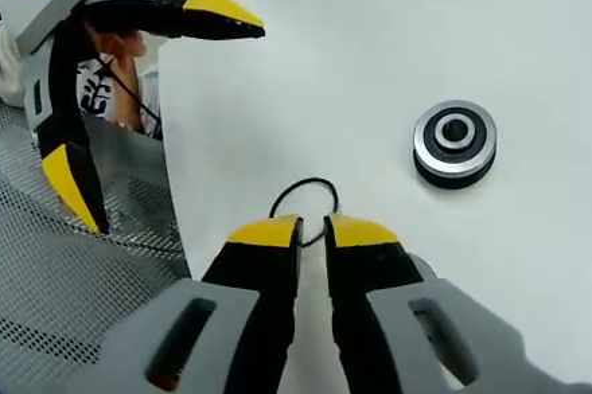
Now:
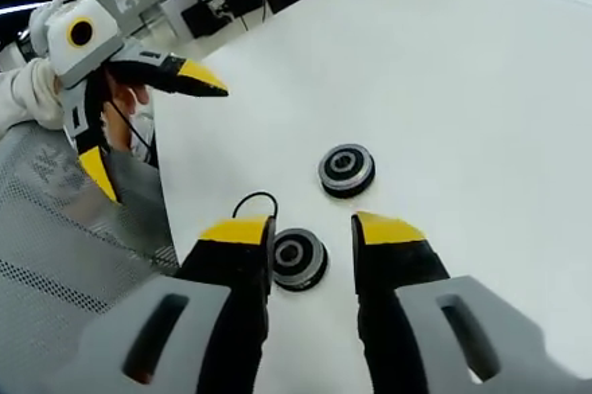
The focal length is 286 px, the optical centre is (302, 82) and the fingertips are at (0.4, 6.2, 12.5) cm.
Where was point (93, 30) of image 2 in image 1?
out of view
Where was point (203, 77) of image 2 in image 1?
[224, 9]
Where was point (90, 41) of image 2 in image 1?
out of view
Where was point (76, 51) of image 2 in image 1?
out of view
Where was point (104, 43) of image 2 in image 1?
out of view
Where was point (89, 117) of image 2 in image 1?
[55, 94]
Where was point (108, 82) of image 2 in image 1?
[89, 34]
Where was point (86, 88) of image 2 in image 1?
[53, 48]
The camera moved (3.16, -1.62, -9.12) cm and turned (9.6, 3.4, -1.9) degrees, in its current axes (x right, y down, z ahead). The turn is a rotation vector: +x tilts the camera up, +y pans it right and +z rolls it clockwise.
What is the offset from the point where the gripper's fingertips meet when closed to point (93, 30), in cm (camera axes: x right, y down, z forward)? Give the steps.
Match in image 1: out of view, so can't triangulate
Depth by eye ≈ 20.3 cm
Right of the camera ≈ -18.7 cm
Down from the camera ≈ -4.7 cm
From the fingertips = (right, down, depth) − fingertips = (-18.7, -4.7, 20.3) − (0.4, 6.2, 12.5) = (-19.1, -10.9, 7.8) cm
Between the fingers? no
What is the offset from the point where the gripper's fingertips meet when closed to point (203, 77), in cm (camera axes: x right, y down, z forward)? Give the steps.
Match in image 1: (224, 9)
Lens distortion: too large to triangulate
Depth by eye ≈ 22.8 cm
Right of the camera ≈ -8.2 cm
Down from the camera ≈ -0.4 cm
From the fingertips = (right, down, depth) − fingertips = (-8.2, -0.4, 22.8) − (0.4, 6.2, 12.5) = (-8.6, -6.6, 10.3) cm
Between the fingers? no
